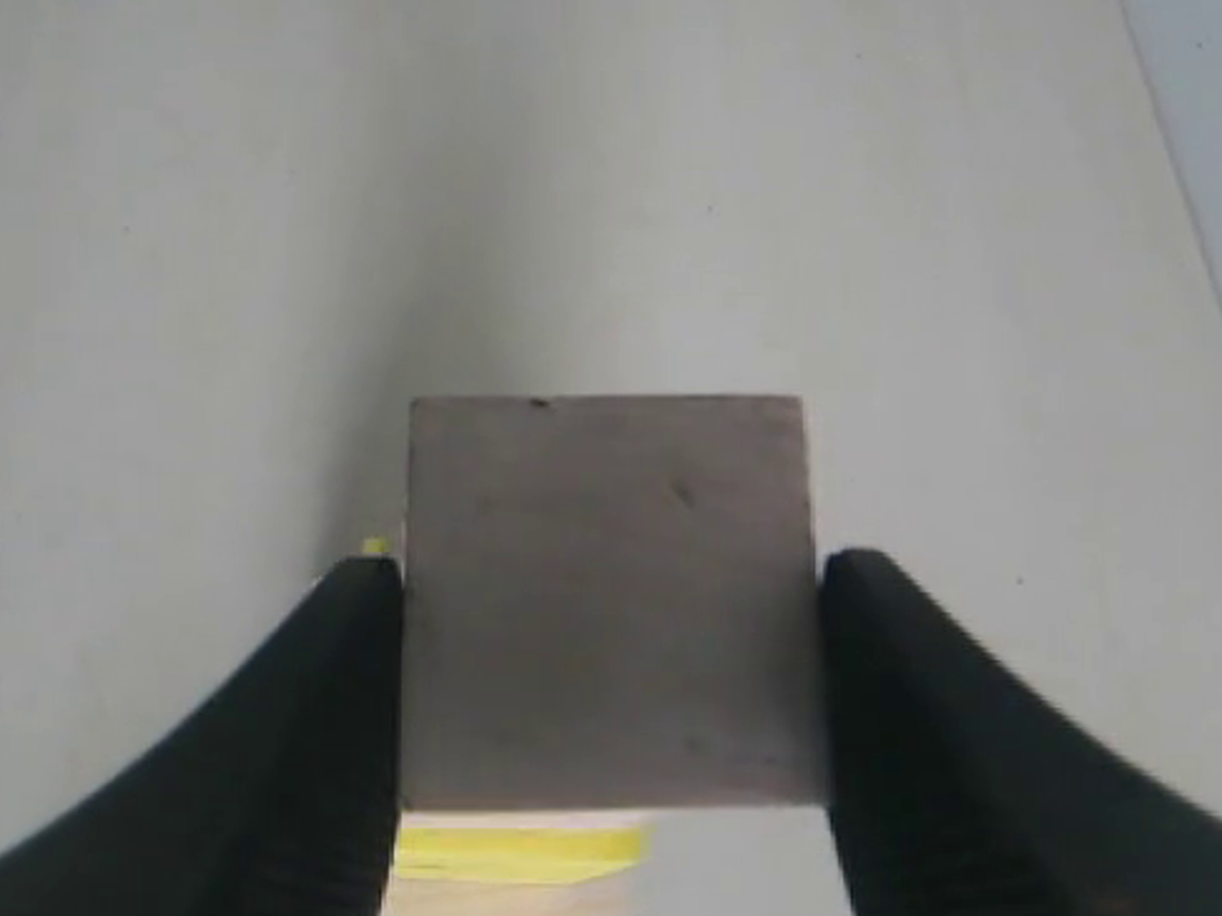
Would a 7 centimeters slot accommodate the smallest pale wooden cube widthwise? Yes
